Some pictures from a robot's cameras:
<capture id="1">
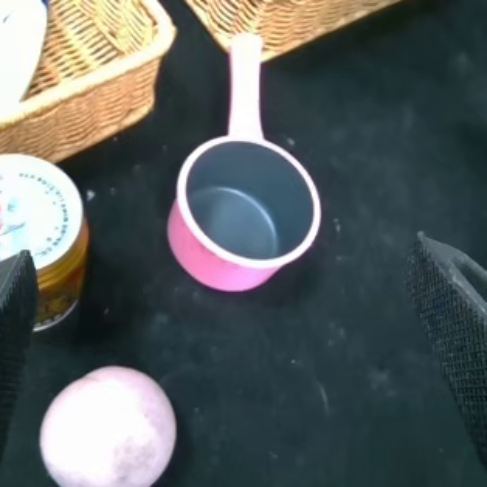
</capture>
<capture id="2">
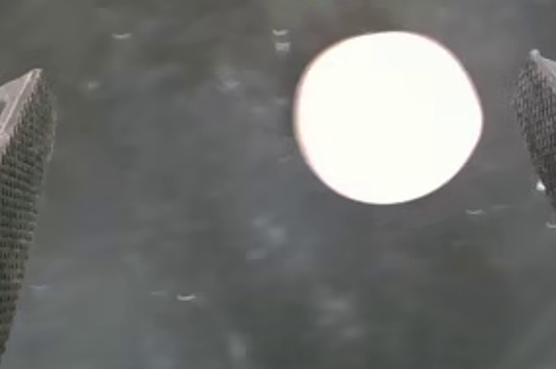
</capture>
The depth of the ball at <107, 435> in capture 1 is 238 millimeters.
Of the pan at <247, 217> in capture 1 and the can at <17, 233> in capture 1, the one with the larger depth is the pan.
